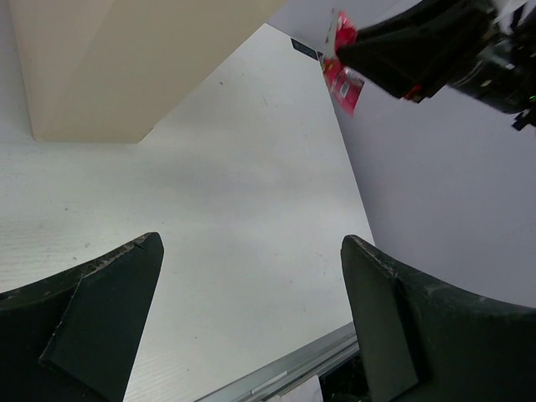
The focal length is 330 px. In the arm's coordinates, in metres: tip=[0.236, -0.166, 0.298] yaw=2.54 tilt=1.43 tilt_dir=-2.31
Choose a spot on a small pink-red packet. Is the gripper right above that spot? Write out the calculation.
Small pink-red packet: at (343, 81)
Spot straight below the gripper: (65, 314)
Gap right in the picture ≈ 0.120 m
Gap up in the picture ≈ 0.200 m
Picture right, in the arm's axes = (cos(yaw), sin(yaw)) = (cos(2.54), sin(2.54)) = (-0.824, 0.566)
Picture up, in the arm's axes = (-sin(yaw), cos(yaw)) = (-0.566, -0.824)
Move = gap right × picture right + gap up × picture up = 0.120 × (-0.824, 0.566) + 0.200 × (-0.566, -0.824) = (-0.212, -0.097) m
Goal = tip + move = (0.236, -0.166) + (-0.212, -0.097) = (0.024, -0.263) m
Length of the move = √((-0.212)² + (-0.097)²) = 0.233 m
Lined up (within 0.02 m)? 0.233 ≥ 0.02, so no
